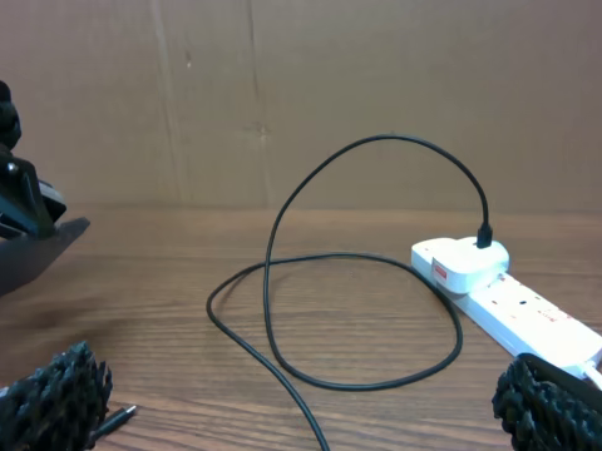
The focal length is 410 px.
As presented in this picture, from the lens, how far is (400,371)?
1.082 feet

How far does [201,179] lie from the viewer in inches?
25.97

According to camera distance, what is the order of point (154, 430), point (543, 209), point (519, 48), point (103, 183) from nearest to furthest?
point (154, 430) < point (519, 48) < point (543, 209) < point (103, 183)

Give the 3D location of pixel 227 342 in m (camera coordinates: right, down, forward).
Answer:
(-0.067, 0.108, 0.376)

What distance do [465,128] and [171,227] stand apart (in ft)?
1.464

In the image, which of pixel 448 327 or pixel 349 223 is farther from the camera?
pixel 349 223

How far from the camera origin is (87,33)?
59.2cm

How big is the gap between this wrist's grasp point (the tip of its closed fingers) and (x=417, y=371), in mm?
265

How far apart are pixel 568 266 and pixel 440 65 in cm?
29.3

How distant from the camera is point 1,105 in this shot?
1.233 feet

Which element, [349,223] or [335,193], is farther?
[335,193]

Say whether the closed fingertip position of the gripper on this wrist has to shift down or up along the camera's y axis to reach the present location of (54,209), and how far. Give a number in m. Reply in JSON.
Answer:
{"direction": "up", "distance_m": 0.049}

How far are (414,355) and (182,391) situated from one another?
0.636ft

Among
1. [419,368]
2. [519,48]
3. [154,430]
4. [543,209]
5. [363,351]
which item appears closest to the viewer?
[154,430]

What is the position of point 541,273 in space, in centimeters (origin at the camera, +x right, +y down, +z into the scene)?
(26.5, 5.3, 43.9)

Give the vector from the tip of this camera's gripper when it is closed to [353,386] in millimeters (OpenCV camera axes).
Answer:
(38, 91, 221)

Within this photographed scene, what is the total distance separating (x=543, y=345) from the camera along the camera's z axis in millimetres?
308

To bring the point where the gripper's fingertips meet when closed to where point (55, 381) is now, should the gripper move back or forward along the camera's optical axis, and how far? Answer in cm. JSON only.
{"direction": "back", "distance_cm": 1.7}

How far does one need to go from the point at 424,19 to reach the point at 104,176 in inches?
21.58

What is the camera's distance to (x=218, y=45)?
568 millimetres

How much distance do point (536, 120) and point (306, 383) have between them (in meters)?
0.459

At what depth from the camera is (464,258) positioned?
1.239 feet

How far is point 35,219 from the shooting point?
0.895 ft

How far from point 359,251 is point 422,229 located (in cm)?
10.2

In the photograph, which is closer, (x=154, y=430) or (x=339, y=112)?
(x=154, y=430)

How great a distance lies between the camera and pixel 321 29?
53.4 centimetres

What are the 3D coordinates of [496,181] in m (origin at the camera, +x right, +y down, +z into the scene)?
(0.281, -0.064, 0.576)
